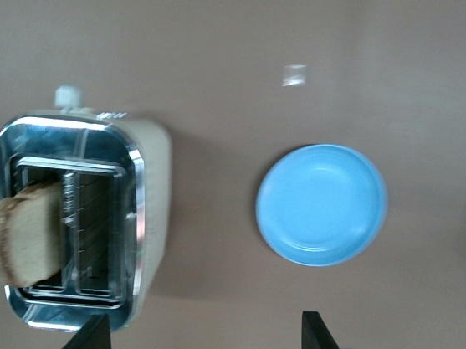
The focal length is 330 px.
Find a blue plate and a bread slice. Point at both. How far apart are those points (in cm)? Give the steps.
Blue plate: at (321, 202), depth ≈ 52.2 cm
Bread slice: at (23, 223), depth ≈ 31.0 cm
Offset in the image plane ≈ 34.8 cm
Depth offset = 52.2 - 31.0 = 21.2 cm
Total distance = sqrt(offset in the image plane^2 + depth offset^2) = sqrt(34.8^2 + 21.2^2) = 40.7 cm
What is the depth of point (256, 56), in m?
0.471
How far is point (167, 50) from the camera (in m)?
0.467
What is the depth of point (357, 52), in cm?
47.1
